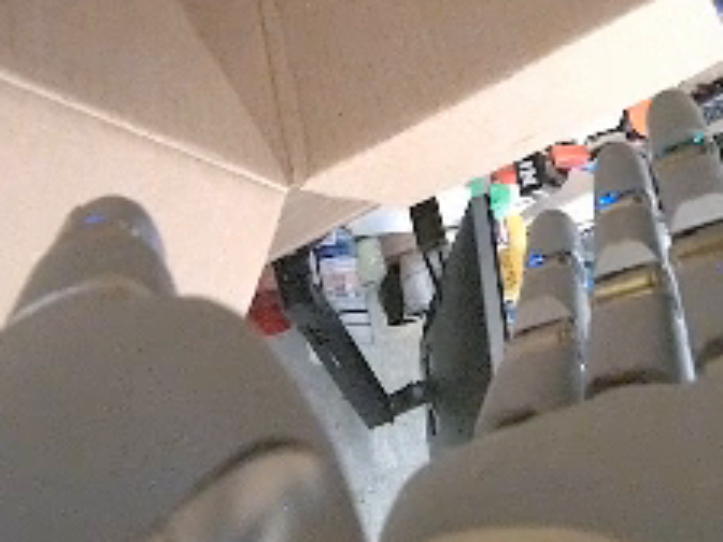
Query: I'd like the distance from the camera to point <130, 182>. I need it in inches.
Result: 11.1 in, roughly.
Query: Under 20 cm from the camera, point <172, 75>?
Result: nope
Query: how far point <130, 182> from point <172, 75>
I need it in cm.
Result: It comes to 4.7 cm.
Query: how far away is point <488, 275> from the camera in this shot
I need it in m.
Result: It's 0.884 m away.
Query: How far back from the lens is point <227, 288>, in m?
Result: Somewhere near 0.336 m.
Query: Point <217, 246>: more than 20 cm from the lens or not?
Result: yep
